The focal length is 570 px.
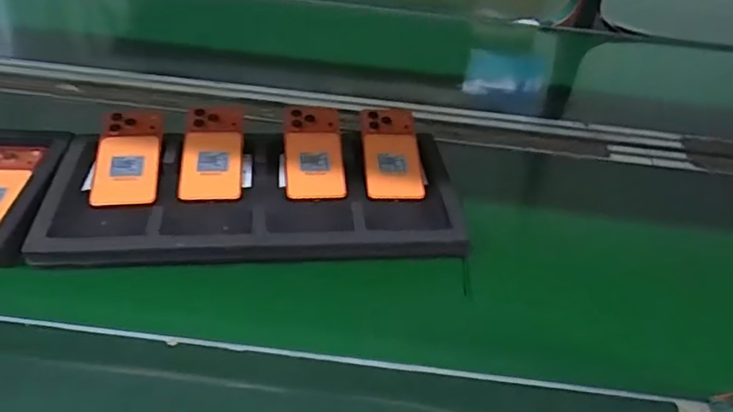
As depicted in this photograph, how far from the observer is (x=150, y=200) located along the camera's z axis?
0.698 metres

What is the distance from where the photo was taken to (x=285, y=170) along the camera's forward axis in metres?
0.752

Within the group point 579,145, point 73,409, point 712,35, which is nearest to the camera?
point 73,409

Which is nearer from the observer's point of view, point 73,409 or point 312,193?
point 73,409

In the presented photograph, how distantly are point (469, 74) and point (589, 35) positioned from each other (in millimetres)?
1217

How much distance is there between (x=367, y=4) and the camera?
2.729 metres

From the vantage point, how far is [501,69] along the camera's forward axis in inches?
93.47

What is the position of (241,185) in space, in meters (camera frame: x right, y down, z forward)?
(-0.160, -0.026, 0.737)

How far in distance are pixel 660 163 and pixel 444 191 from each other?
1.239 ft

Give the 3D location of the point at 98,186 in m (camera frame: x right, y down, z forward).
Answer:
(-0.327, -0.024, 0.698)

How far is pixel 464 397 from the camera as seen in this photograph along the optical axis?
54.1cm

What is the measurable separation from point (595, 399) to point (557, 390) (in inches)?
1.47

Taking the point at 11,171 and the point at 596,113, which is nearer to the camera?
the point at 11,171

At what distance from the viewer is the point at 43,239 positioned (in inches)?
24.13

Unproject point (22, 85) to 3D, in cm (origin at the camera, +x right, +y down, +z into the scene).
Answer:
(-56.0, -19.7, 93.4)

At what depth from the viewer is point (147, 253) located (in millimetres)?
622

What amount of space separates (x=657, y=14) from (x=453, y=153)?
1078mm

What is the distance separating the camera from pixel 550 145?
2.995ft

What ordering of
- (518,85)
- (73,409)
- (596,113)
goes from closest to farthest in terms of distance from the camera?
1. (73,409)
2. (596,113)
3. (518,85)

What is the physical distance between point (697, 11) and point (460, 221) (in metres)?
1.408

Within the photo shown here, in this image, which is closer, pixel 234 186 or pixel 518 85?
pixel 234 186

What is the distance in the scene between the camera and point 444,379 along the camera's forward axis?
1.819 feet

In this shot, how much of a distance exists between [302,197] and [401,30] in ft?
7.014
